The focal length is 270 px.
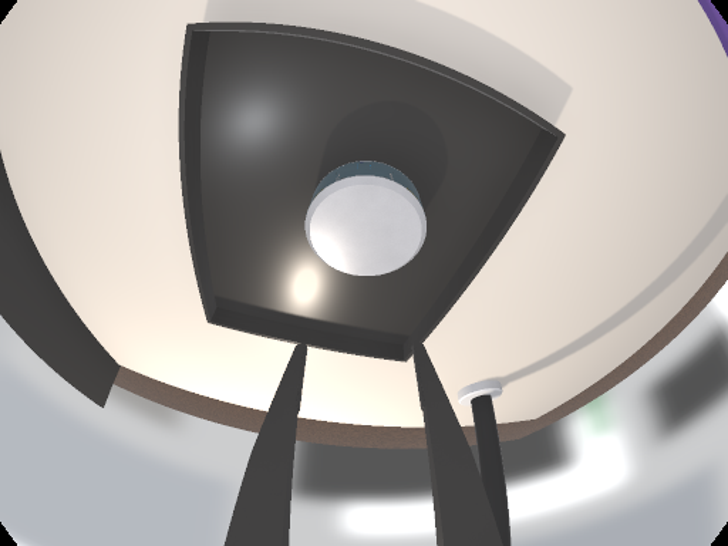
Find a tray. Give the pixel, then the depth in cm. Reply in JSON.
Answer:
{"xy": [316, 125], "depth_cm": 16.5}

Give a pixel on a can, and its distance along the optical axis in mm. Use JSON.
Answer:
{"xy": [366, 219], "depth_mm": 177}

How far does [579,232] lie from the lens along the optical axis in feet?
0.713

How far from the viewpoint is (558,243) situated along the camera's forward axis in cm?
22.9

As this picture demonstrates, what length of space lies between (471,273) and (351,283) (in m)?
0.114

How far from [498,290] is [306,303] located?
21.2 centimetres

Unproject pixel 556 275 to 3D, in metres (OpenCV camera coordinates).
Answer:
(0.219, 0.002, 0.259)

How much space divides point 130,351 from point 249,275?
494 mm

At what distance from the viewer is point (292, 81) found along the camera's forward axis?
5.61 inches

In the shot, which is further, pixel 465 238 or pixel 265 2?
pixel 465 238

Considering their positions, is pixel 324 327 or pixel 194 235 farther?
pixel 324 327

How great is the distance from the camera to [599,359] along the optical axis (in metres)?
0.432

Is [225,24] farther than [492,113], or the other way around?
[492,113]

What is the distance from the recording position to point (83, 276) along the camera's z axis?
281 millimetres

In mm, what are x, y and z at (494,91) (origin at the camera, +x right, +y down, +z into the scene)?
(76, -106, 124)

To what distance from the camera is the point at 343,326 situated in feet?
1.048

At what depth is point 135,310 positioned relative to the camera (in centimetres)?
33.0

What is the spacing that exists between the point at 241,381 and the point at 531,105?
591mm

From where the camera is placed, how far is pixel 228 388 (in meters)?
0.513
